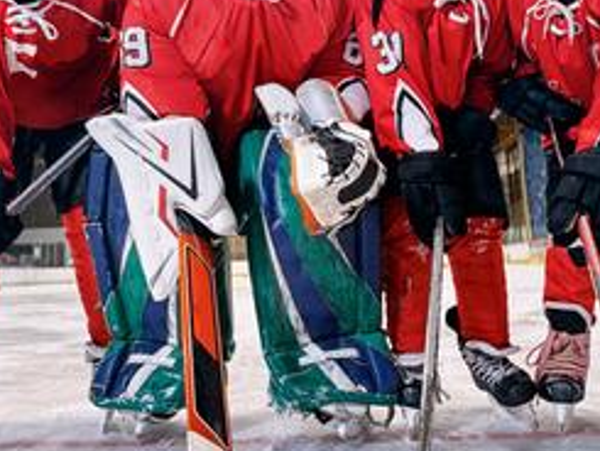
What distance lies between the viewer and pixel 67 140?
2168 mm

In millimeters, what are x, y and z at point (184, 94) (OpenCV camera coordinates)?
(-276, -312, 1760)

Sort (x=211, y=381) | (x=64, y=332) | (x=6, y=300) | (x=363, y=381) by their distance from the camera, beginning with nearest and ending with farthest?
(x=211, y=381), (x=363, y=381), (x=64, y=332), (x=6, y=300)

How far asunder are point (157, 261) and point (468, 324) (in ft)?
2.74

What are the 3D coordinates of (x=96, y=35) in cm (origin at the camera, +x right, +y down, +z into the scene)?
(-55, -51, 198)

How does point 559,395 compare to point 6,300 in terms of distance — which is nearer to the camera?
point 559,395

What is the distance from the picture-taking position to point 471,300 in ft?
6.51

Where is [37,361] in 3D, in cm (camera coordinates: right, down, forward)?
(-117, 60, 335)

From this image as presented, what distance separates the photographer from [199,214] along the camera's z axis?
1512 mm

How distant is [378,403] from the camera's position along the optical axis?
5.49 ft

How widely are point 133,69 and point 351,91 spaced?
543 mm

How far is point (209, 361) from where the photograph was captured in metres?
1.38

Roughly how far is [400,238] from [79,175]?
0.92 m

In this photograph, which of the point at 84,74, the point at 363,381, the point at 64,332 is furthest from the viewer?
the point at 64,332

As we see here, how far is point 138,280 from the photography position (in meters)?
1.74

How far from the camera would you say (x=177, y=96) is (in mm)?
1750

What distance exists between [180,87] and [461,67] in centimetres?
72

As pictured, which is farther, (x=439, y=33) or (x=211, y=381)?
(x=439, y=33)

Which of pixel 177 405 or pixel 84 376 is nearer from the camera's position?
pixel 177 405

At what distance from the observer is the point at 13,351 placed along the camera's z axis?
380 centimetres

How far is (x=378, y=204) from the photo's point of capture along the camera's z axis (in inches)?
73.8

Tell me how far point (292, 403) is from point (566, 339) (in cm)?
71

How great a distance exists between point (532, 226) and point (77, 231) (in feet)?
57.8
